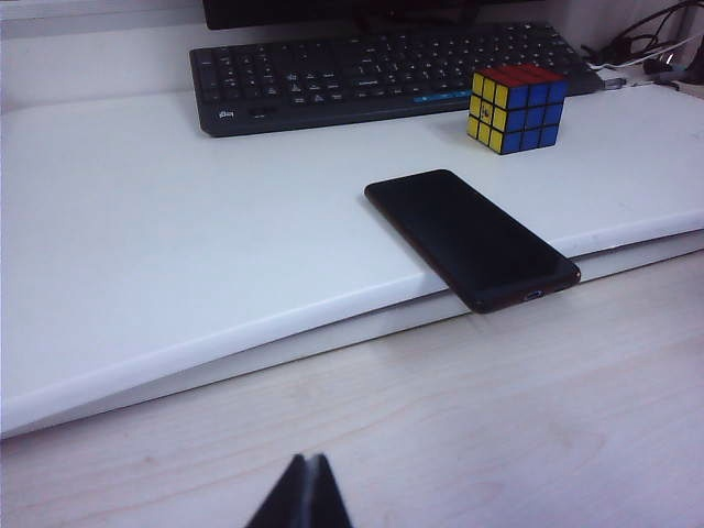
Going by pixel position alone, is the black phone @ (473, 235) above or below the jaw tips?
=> Above.
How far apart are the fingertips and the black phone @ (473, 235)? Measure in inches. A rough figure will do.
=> 10 inches.
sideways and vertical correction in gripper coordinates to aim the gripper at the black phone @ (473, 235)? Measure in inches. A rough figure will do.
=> Right by 3 inches, down by 2 inches.
